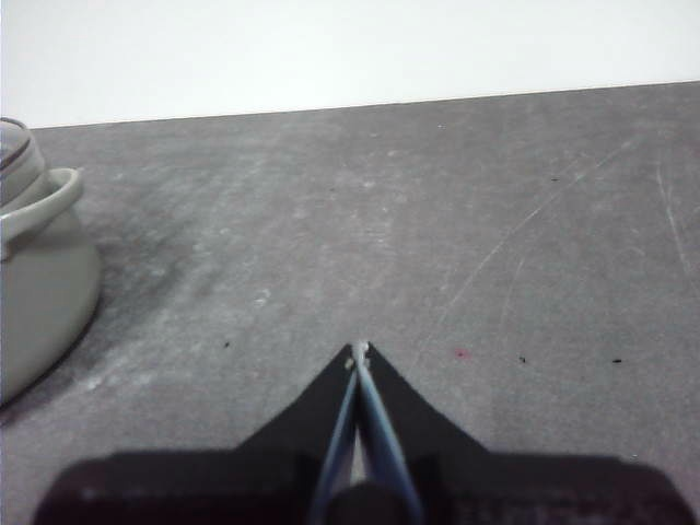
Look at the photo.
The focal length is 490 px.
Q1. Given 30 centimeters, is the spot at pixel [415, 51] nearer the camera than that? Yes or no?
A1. no

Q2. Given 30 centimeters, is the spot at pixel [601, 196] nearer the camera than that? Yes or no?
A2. no

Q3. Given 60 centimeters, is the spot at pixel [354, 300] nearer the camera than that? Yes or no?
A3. yes

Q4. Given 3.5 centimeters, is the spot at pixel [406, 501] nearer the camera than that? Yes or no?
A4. no

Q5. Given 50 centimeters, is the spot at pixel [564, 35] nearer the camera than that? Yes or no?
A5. no

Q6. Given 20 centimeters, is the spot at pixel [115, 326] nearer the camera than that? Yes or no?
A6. no

